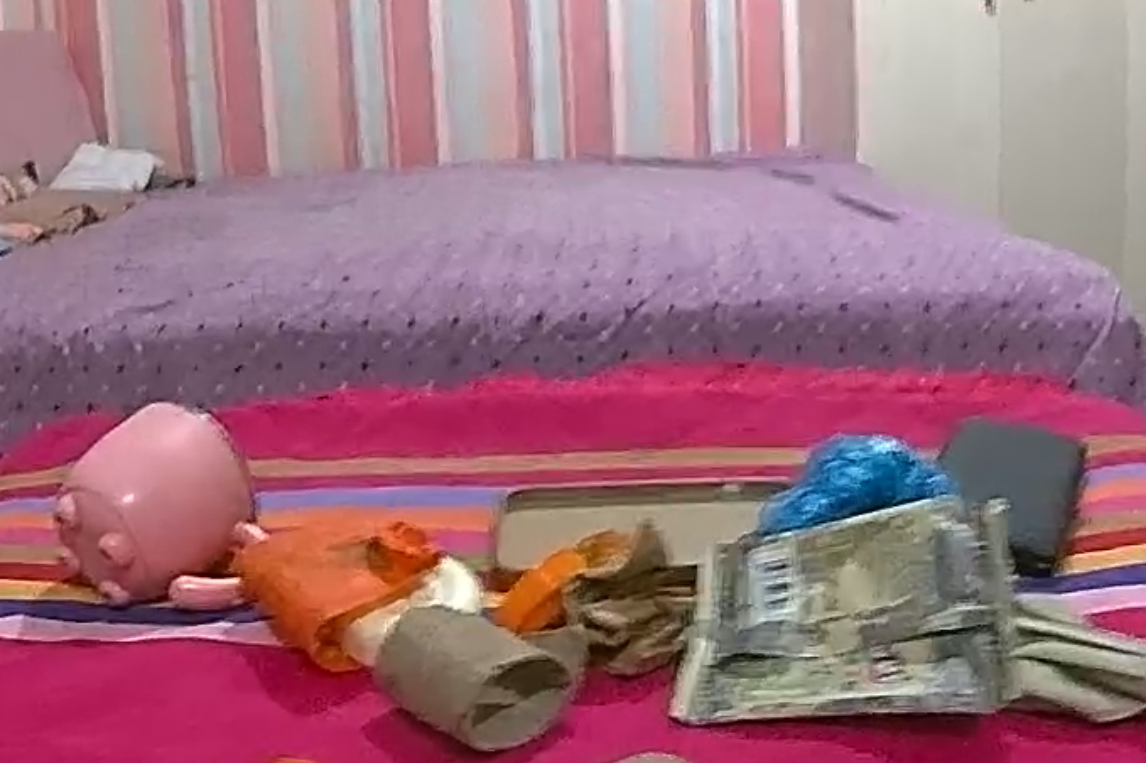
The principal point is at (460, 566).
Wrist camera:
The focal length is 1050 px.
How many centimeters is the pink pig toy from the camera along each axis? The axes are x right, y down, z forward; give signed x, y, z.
(-13.3, -0.1, 42.8)
